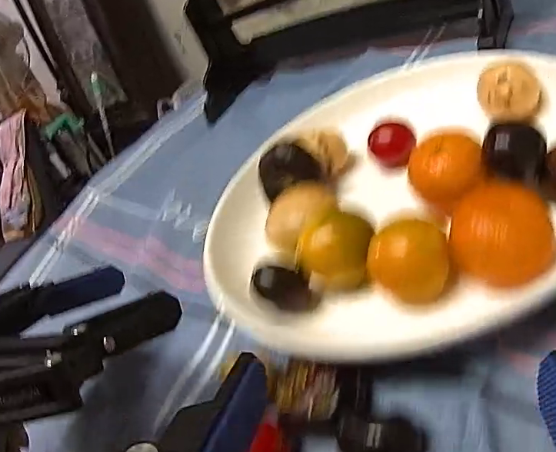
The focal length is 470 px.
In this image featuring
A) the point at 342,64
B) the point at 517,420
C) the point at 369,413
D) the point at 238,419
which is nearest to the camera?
the point at 238,419

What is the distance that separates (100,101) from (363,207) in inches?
67.41

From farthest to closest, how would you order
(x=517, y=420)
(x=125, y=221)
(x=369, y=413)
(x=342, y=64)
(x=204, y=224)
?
(x=342, y=64) > (x=125, y=221) > (x=204, y=224) > (x=369, y=413) > (x=517, y=420)

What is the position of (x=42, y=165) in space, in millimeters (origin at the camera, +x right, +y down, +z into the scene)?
(-1094, -269, 1961)

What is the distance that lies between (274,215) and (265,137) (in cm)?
18.5

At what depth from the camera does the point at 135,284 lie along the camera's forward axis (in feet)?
1.155

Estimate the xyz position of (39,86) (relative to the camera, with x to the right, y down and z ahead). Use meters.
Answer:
(-1.224, -0.668, 2.070)

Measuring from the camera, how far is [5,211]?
203.7 cm

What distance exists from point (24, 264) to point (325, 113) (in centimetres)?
39.5

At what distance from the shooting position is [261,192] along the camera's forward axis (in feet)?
1.082

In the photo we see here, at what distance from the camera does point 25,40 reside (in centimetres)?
185.6

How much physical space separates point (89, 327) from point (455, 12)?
41.3 centimetres

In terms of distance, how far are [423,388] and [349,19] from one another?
416mm

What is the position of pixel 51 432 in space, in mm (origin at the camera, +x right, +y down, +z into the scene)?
(-168, 137, 282)

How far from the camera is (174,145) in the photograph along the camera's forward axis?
1.810 feet

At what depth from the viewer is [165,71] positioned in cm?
168.2

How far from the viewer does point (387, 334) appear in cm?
20.3

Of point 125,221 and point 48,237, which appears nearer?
point 125,221

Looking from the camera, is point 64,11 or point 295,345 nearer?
point 295,345

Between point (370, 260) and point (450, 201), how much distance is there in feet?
0.182

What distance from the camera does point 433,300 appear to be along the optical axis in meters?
0.202

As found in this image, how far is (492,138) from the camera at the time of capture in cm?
20.3

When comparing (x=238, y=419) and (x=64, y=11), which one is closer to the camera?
(x=238, y=419)
